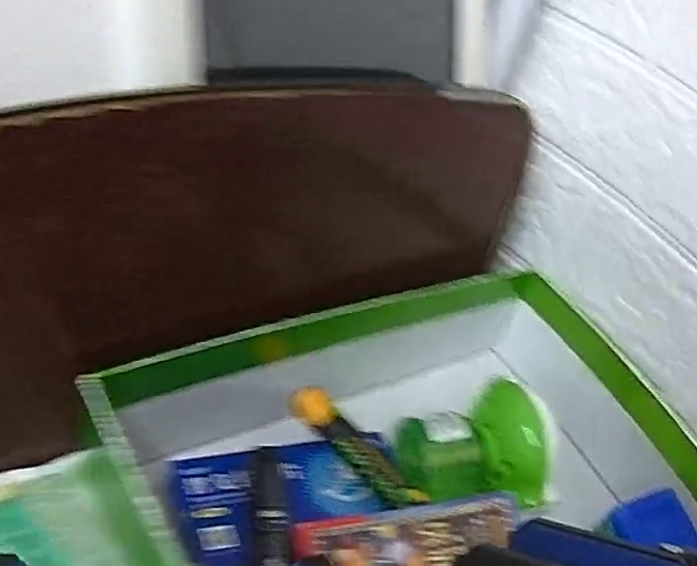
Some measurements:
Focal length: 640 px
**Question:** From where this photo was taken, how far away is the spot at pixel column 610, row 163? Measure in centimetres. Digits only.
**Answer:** 32.5

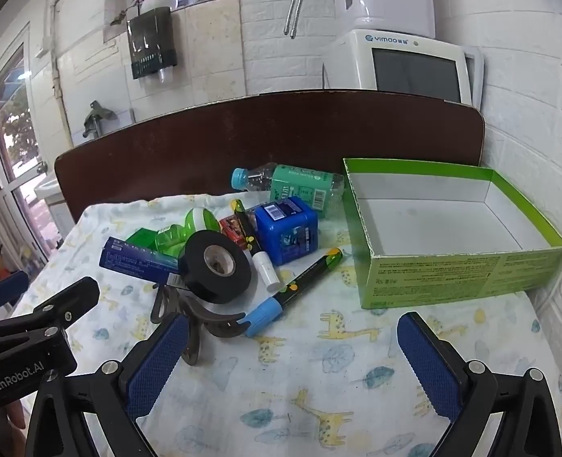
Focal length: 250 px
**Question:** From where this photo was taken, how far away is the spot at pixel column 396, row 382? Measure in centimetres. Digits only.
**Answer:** 14.8

